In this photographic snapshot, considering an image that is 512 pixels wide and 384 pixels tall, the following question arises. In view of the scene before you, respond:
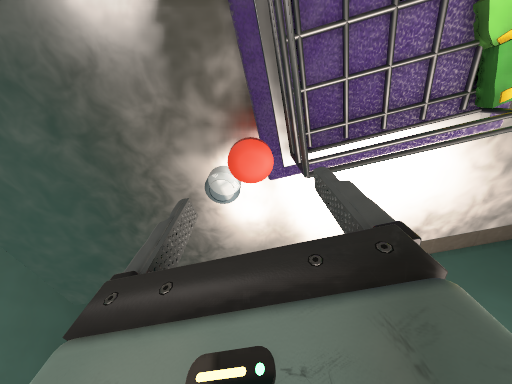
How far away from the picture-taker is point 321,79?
0.314 m

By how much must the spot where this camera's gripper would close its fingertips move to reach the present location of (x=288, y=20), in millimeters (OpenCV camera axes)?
(37, -182, 38)

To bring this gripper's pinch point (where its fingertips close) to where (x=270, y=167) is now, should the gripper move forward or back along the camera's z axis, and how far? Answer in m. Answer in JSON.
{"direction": "forward", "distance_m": 0.123}

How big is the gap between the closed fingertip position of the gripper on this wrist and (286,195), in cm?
30.0

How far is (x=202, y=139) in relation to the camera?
0.373m

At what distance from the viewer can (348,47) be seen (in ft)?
0.945

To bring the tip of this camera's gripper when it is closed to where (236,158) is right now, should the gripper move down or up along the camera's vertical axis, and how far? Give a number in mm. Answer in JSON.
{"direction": "up", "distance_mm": 50}

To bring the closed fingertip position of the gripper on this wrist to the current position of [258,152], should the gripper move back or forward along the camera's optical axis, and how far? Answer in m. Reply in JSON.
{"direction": "forward", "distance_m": 0.108}

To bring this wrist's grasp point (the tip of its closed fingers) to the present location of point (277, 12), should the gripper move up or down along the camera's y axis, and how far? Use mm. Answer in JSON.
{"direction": "up", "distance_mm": 224}

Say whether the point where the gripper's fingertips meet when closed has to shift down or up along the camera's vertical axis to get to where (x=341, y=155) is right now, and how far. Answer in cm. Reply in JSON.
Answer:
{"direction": "up", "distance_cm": 6.5}

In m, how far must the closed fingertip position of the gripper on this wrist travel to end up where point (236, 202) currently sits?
0.300

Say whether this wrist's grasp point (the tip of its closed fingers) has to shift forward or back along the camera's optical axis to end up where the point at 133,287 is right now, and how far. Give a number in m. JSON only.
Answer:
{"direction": "back", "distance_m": 0.088}

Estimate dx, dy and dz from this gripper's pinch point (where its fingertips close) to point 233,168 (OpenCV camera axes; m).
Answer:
(-0.031, -0.037, 0.120)

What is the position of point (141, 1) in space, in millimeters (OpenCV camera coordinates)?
(-173, -288, 273)

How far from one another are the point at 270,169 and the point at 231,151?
6.5 cm

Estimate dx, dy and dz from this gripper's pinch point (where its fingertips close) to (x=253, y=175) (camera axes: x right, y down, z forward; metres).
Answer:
(-0.001, -0.027, 0.125)

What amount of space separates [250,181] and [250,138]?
6.5 cm

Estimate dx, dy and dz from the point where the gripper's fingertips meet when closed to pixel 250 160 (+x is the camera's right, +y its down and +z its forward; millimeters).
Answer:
(-5, -48, 113)

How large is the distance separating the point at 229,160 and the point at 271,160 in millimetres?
63

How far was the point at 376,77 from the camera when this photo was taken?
1.033 feet
